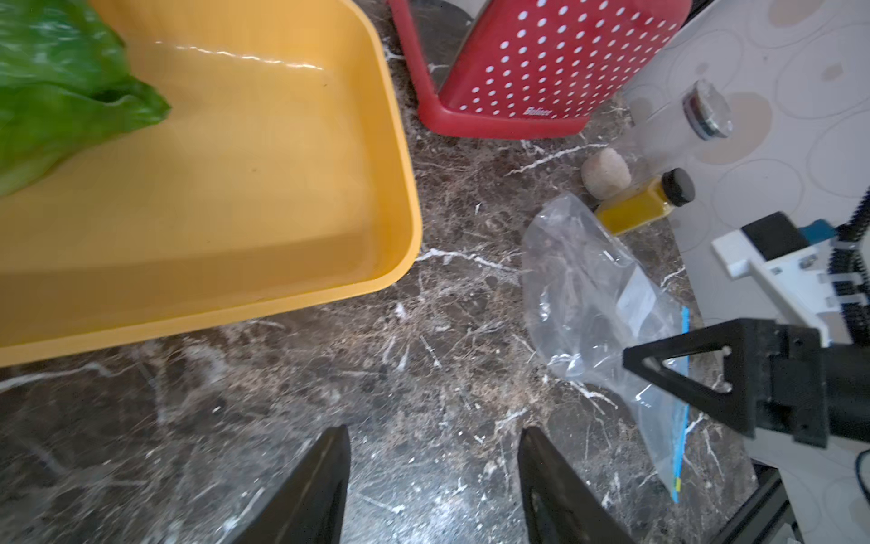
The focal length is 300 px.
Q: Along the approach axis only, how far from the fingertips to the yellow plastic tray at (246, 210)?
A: Roughly 18.1 centimeters.
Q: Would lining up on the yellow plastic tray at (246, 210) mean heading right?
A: nope
